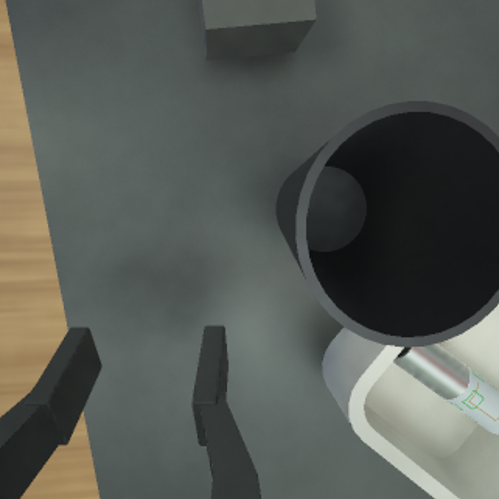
What's the left/right, up/down, in/out move that gets the jaws onto the cup near (x=408, y=223) (millimetres)? Count right and up and forward as positive. [+103, +28, +44]
Which side of the fingers is the battery on, and how far over (millimetres)? Count right as positive. +137
Relative to the gripper, where exactly is the surface at (x=19, y=83): left/right, above/below, ahead/behind (millimetres)? Count right and up and forward as positive. [-75, +79, +83]
Along the gripper's pointing direction, how far is the fingertip plane from the battery (millimetres)? 26
How far should the fingers shift up or down, in the wrist frame, to be in line with the battery (millimetres)? Count up as positive. -53
